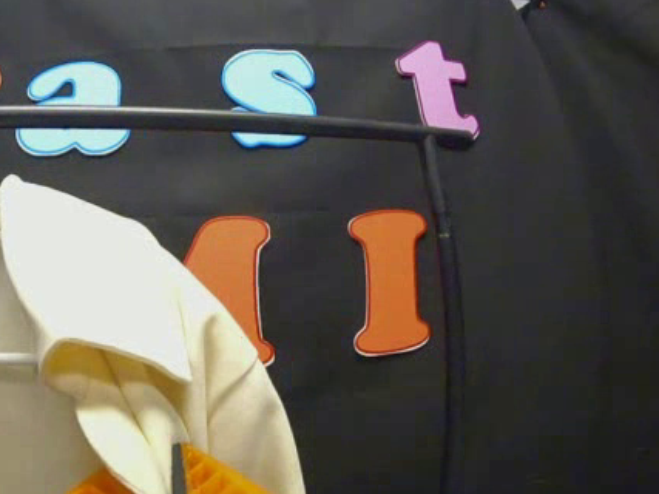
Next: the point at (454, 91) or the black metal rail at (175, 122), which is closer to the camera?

The black metal rail at (175, 122).

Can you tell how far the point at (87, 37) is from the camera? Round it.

97 centimetres.

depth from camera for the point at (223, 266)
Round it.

92 centimetres.

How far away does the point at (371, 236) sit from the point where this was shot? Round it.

101 centimetres.

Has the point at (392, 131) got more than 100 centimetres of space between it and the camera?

No.

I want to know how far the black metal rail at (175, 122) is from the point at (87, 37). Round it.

87 centimetres.

